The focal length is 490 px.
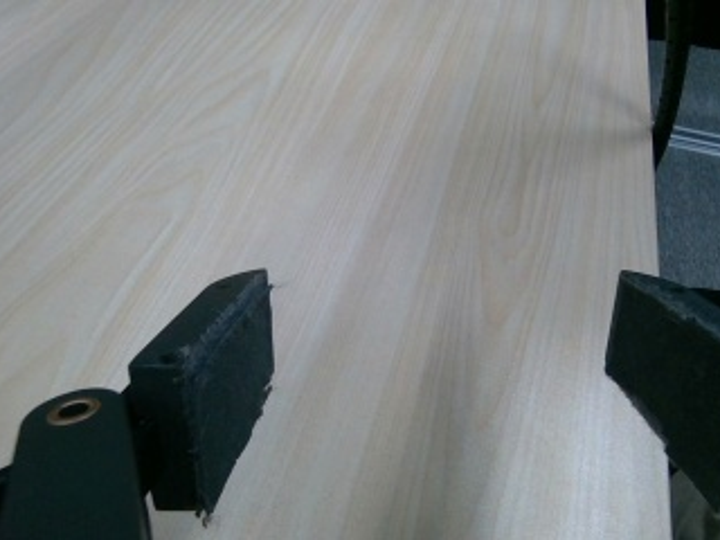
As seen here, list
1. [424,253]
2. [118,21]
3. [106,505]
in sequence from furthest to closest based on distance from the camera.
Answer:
[118,21] → [424,253] → [106,505]

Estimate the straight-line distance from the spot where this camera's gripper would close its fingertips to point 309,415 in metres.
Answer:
0.094

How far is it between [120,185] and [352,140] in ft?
0.401

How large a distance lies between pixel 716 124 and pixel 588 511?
1553 mm

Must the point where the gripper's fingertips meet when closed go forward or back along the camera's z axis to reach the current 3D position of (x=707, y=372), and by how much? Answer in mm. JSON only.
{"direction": "back", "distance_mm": 42}

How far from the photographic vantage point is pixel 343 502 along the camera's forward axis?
16.7 cm

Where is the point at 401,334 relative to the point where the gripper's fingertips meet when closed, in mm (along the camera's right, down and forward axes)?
(-1, 19, 90)

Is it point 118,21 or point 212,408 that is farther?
point 118,21

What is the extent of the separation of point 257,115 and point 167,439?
0.249 m

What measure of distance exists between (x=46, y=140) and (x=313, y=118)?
0.147 meters

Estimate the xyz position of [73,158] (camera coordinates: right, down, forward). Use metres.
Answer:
(-0.152, -0.060, 0.272)

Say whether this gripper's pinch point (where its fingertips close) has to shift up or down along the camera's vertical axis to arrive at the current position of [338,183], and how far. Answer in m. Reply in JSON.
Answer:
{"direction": "up", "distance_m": 0.052}

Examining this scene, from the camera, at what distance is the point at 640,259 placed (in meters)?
0.220

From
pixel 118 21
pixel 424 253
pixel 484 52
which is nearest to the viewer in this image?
pixel 424 253

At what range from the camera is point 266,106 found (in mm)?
294

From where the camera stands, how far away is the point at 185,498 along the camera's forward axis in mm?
73

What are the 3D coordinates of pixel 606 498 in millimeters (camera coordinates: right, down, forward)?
(85, 79, 162)

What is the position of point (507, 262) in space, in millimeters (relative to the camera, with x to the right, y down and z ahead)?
(68, -4, 222)

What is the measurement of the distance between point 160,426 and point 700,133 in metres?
1.603

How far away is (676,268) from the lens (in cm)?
102.7

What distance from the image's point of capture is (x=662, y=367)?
80 millimetres

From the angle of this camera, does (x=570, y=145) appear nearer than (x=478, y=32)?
Yes

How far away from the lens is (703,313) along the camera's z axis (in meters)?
0.075

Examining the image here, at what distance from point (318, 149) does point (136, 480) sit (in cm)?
23.4

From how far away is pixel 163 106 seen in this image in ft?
0.975

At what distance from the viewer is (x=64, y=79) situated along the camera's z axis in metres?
0.316

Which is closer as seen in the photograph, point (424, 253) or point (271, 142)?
point (424, 253)
